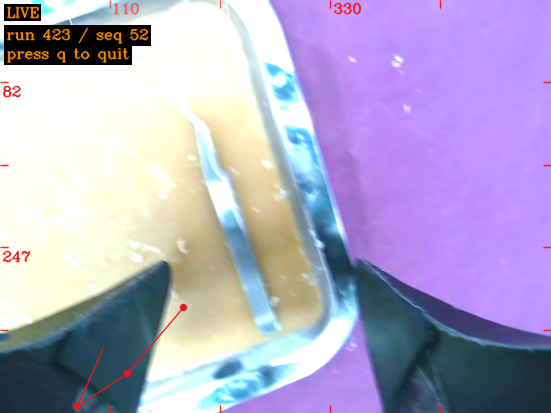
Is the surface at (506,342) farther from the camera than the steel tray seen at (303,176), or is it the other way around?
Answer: the steel tray seen at (303,176)
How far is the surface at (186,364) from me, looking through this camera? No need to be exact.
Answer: 168 mm
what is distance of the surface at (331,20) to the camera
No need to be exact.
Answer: 144 mm
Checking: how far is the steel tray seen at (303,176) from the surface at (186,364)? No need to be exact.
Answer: 111 mm
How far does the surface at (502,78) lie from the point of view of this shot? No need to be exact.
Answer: 159 mm
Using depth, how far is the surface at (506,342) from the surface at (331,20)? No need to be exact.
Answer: 137 mm
